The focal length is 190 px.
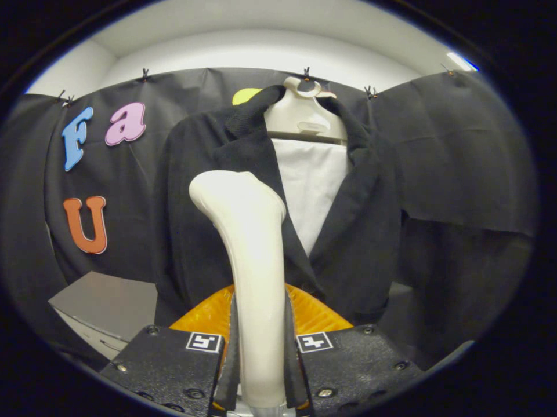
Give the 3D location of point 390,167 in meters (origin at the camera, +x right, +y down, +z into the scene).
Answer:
(0.189, -0.078, 0.266)

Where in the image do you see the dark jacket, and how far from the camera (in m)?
(363, 231), 0.247 m

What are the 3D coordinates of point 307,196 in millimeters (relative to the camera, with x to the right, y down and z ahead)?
(38, -18, 242)

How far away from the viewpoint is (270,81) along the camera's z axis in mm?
650

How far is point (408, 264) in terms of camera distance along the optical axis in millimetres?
700

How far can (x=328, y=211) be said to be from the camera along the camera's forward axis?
237 mm

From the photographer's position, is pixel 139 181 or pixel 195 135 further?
pixel 139 181

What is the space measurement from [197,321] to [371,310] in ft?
1.04

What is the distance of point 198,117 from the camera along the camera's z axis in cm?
21.7

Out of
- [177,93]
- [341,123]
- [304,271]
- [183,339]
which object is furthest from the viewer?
[177,93]

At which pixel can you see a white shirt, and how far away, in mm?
(311, 185), 244 mm

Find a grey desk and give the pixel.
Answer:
(108, 301)

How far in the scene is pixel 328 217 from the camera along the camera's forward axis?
23.4 centimetres

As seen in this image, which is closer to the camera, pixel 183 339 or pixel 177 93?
pixel 183 339

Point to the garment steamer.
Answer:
(250, 249)

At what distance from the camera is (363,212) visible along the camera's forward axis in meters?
0.24

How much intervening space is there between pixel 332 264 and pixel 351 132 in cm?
22.5

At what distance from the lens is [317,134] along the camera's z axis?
26.1cm

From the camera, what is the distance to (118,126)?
19.08 inches

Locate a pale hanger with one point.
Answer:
(305, 116)

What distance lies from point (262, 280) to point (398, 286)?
38.83 inches

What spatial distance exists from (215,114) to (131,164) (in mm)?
571
